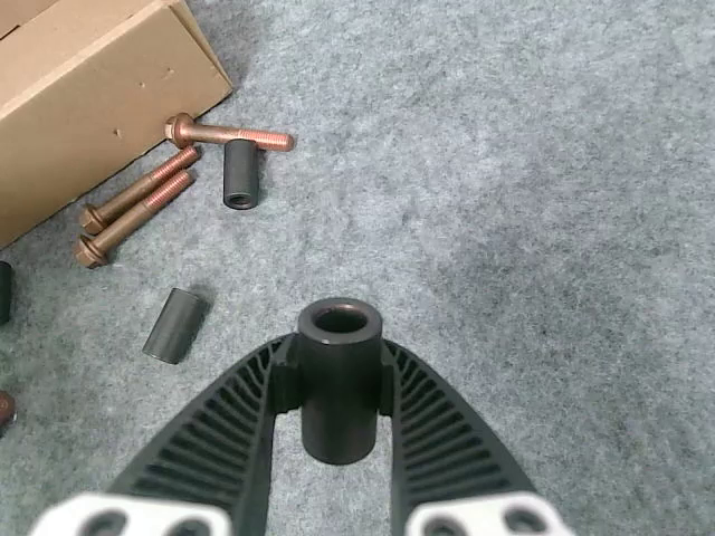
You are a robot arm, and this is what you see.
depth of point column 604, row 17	24.7 cm
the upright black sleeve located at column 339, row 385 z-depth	11.8 cm
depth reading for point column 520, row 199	23.0 cm
